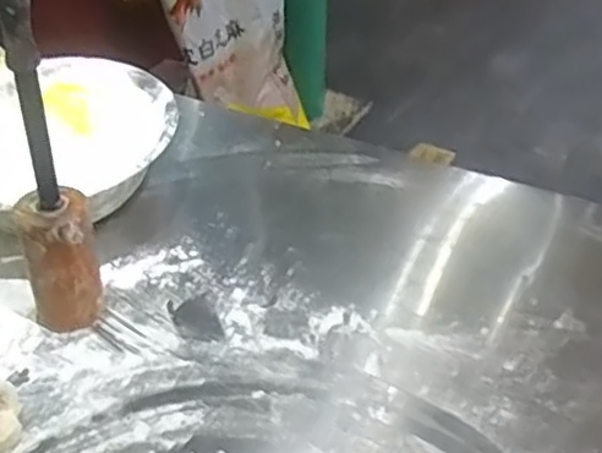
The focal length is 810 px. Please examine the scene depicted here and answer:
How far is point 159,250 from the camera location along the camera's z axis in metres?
0.807

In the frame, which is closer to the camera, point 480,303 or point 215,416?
point 215,416

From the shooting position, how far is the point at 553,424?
0.648 metres

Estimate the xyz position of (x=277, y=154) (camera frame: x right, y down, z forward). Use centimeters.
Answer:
(-2.9, -8.0, 93.6)

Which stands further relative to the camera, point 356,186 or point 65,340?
point 356,186

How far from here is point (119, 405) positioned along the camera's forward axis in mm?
651

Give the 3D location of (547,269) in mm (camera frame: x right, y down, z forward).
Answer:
(223, 42, 778)

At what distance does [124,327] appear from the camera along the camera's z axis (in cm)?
72.0

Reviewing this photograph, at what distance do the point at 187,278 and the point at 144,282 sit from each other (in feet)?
0.136

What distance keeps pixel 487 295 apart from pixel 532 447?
0.163 m

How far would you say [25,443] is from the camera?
0.618 m

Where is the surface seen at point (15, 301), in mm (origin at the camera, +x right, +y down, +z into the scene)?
(-276, 72, 759)

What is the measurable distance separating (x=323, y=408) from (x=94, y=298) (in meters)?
0.230

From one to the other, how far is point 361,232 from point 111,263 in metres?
0.250

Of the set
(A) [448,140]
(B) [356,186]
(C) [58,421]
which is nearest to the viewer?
(C) [58,421]

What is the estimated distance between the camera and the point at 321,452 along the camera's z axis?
0.614 m

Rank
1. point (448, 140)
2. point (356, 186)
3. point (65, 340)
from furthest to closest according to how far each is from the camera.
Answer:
point (448, 140) > point (356, 186) > point (65, 340)

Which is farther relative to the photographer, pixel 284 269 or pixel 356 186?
pixel 356 186

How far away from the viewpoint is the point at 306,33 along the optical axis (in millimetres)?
2353

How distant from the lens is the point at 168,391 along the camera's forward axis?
664mm

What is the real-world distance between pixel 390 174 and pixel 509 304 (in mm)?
222

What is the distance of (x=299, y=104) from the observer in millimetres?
2326

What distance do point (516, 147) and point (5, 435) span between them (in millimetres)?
1996
